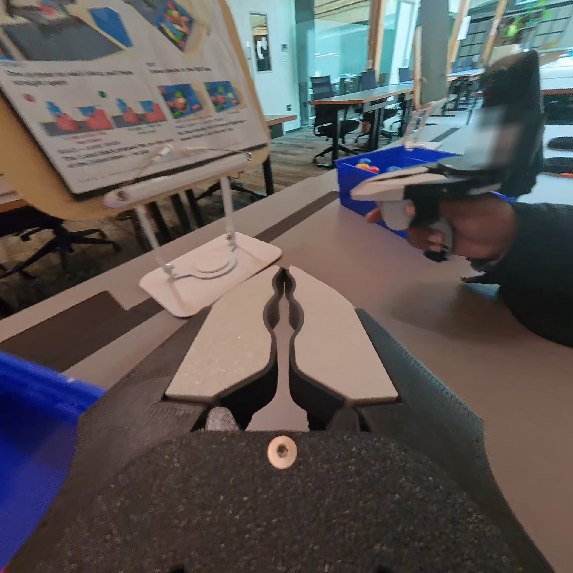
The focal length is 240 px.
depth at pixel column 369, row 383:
7 centimeters
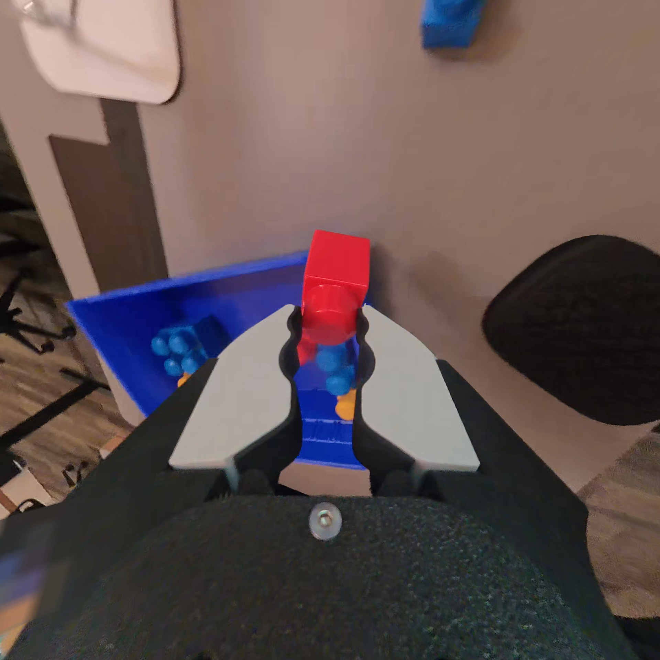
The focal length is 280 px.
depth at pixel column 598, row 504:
123 centimeters
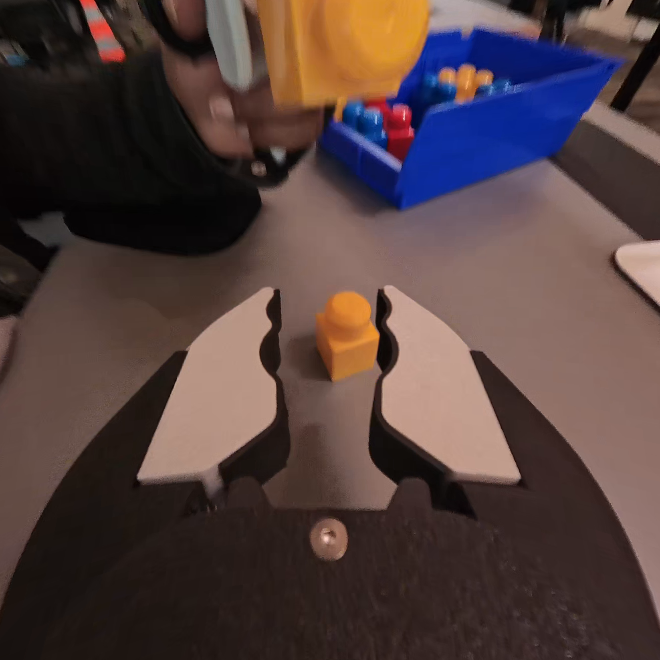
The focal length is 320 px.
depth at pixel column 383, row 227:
32 centimeters
